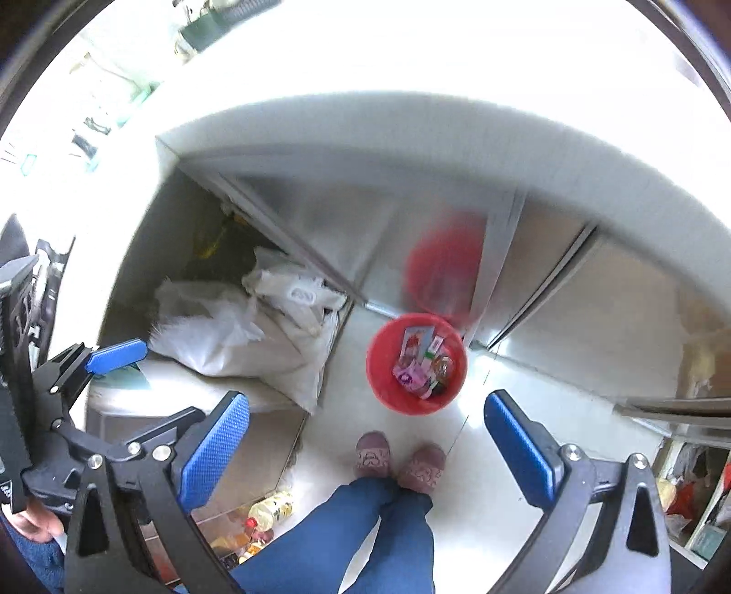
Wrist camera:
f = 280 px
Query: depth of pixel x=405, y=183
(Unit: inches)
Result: About 5.9 in.
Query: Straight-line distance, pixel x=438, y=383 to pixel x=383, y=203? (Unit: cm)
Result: About 57.6 cm.
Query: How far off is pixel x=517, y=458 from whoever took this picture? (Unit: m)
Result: About 0.076 m.
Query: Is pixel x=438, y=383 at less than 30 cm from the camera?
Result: No.
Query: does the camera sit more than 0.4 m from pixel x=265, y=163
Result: No.
